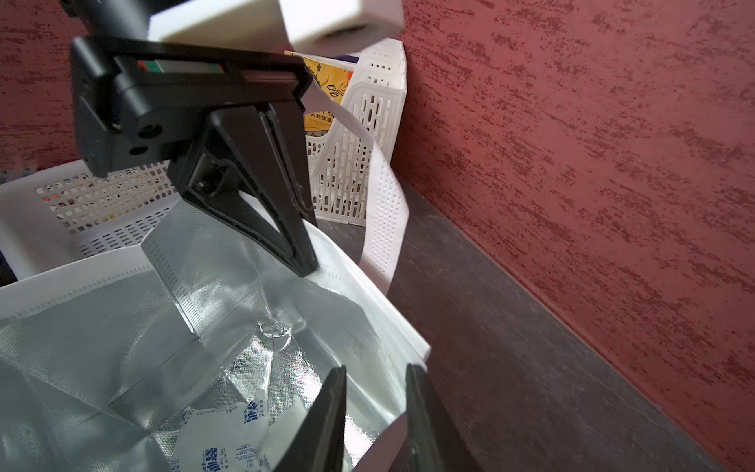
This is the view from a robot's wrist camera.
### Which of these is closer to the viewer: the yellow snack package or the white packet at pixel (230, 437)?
white packet

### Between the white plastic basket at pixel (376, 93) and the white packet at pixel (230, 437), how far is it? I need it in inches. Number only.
17.6

